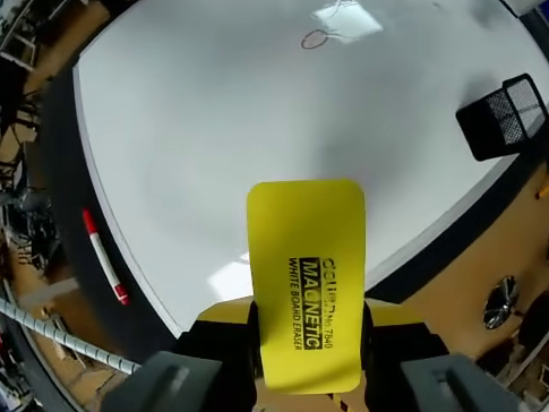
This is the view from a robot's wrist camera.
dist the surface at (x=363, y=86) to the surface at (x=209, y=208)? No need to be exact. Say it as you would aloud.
twenty-two centimetres

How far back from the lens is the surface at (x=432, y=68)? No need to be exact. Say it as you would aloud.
twenty-two centimetres

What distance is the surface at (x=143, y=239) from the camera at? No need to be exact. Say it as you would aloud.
twenty-six centimetres

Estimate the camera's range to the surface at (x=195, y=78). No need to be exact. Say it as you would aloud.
twenty-five centimetres

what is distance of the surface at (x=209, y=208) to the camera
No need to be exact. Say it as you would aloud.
twenty-five centimetres

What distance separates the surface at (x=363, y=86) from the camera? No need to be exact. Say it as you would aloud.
twenty-three centimetres

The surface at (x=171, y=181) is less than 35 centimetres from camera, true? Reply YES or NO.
YES

